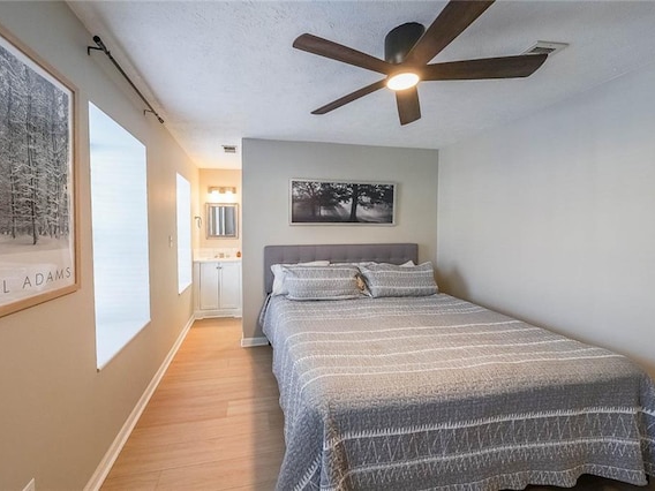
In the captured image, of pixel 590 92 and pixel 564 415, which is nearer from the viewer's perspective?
pixel 564 415

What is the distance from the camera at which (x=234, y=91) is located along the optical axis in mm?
2109

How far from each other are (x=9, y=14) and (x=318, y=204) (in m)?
2.66

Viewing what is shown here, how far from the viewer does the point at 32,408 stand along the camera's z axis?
1086mm

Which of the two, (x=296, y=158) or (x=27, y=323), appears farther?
(x=296, y=158)

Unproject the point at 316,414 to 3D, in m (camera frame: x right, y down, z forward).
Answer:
(-0.05, 0.68, 1.21)

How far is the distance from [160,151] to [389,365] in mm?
2639

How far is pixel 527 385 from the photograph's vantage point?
142 centimetres

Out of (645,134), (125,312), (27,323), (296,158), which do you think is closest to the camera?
(27,323)

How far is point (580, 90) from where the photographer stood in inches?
86.2

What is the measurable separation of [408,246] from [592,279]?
5.78ft

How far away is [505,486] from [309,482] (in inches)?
35.9

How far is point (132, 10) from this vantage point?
133cm

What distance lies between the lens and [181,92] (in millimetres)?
2122

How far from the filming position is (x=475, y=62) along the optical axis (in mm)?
1411

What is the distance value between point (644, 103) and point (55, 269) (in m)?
3.27

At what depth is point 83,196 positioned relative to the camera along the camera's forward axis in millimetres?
1443

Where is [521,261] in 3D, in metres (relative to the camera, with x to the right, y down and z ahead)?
(1.70, 0.14, 2.70)

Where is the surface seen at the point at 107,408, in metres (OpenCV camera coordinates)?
(-1.26, 0.93, 1.66)

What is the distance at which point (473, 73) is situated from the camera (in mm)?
1499

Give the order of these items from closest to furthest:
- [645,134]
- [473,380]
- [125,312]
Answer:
1. [473,380]
2. [645,134]
3. [125,312]

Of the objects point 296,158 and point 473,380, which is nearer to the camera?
point 473,380

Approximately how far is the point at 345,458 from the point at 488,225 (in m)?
2.61
